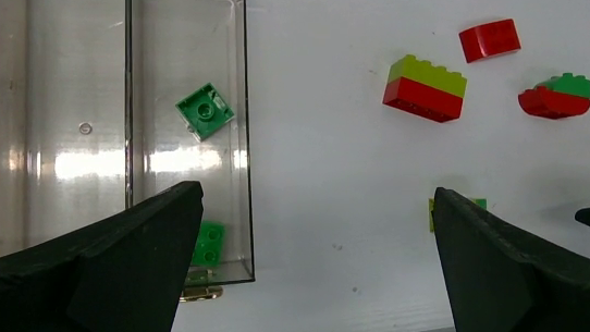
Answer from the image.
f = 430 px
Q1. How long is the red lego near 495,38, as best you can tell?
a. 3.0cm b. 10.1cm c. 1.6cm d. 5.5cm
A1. d.

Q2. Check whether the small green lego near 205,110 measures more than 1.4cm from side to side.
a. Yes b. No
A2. a.

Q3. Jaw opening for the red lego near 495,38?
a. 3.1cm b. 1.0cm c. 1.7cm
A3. a.

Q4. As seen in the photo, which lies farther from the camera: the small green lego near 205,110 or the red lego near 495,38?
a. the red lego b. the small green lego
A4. a.

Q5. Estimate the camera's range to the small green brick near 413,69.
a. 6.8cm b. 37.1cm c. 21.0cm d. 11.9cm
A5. b.

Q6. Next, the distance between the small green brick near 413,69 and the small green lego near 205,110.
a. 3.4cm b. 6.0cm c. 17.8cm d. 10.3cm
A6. c.

